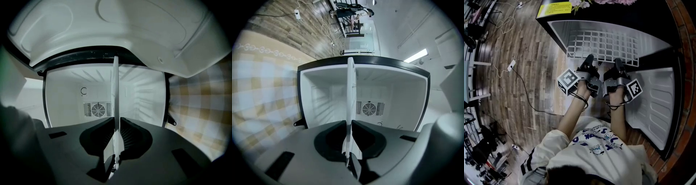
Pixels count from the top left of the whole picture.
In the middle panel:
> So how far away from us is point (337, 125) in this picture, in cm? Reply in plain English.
Point (337, 125) sits 7.6 cm from the camera.
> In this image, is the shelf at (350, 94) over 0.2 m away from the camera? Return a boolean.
False
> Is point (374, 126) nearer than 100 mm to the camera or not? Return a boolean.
True
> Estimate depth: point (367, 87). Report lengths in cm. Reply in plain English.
Point (367, 87) is at a depth of 26.4 cm.
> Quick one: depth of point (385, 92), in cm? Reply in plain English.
The distance between the lens and point (385, 92) is 25.2 cm.
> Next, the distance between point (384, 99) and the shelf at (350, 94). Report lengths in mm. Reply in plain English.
From point (384, 99) to the shelf at (350, 94) it is 244 mm.
